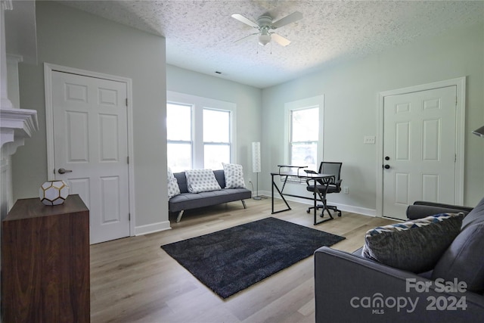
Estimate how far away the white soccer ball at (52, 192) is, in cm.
146.8
